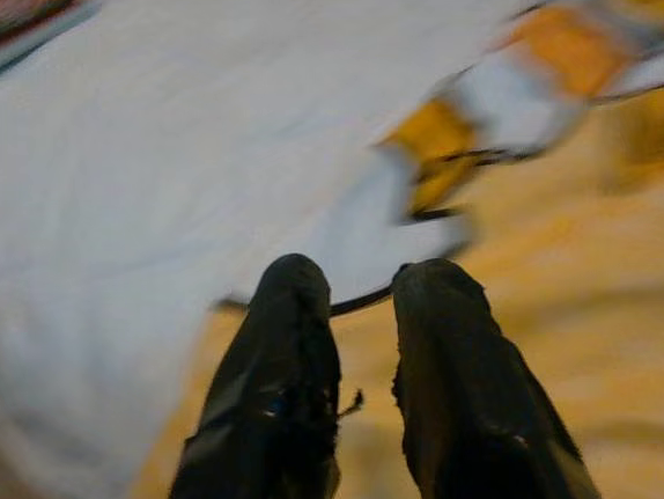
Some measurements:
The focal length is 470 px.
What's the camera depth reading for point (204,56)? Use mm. 389 mm
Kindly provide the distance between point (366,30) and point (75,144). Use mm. 248 mm
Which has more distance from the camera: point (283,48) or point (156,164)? point (283,48)
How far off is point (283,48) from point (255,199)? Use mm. 187 mm
